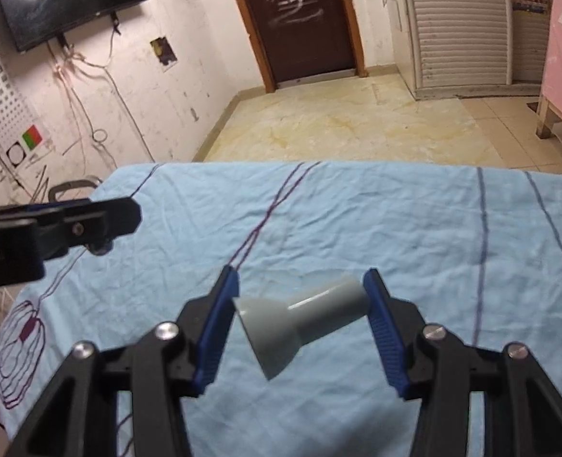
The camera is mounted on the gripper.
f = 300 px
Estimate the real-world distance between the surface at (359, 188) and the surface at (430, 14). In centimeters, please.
177.6 centimeters
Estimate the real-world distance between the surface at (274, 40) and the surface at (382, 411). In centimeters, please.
258.2 centimeters
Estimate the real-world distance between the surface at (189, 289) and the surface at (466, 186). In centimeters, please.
22.1 centimeters
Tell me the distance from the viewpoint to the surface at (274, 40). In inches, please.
82.9 inches
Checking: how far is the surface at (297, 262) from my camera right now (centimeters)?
20.0 centimeters
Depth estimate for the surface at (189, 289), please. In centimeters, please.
21.0 centimeters
